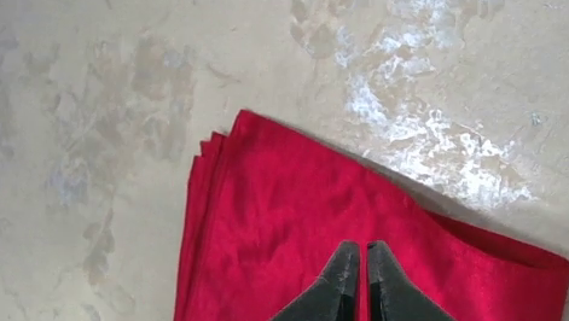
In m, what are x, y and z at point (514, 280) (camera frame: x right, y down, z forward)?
(0.092, 0.048, 0.197)

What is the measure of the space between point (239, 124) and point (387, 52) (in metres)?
0.11

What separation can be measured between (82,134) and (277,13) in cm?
23.1

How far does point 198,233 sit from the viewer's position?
35.4 centimetres

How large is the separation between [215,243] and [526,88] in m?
0.21

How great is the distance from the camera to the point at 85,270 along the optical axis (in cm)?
46.3

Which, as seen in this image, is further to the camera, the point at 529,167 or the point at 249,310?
the point at 249,310

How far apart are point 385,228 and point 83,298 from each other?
0.32 metres

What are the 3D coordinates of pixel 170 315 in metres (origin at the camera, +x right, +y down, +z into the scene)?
(-0.079, 0.110, 0.380)

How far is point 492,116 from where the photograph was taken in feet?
0.71

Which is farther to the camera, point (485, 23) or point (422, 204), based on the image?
point (422, 204)

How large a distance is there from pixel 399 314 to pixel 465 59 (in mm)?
166

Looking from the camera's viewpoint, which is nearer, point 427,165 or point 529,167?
point 529,167

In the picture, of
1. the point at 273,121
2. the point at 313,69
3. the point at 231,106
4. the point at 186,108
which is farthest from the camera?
the point at 186,108

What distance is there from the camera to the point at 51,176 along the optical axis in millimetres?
502

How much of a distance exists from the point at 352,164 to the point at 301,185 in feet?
0.12

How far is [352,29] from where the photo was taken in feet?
0.88

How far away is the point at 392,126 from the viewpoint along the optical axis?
0.25 meters

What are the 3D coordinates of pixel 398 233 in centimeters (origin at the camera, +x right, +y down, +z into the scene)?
(5.4, 3.5, 24.6)

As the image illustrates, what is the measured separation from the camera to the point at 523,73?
20.7 centimetres

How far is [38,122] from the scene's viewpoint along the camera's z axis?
1.695ft

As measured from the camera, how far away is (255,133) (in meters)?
0.32

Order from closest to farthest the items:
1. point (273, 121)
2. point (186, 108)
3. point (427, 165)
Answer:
point (427, 165) < point (273, 121) < point (186, 108)
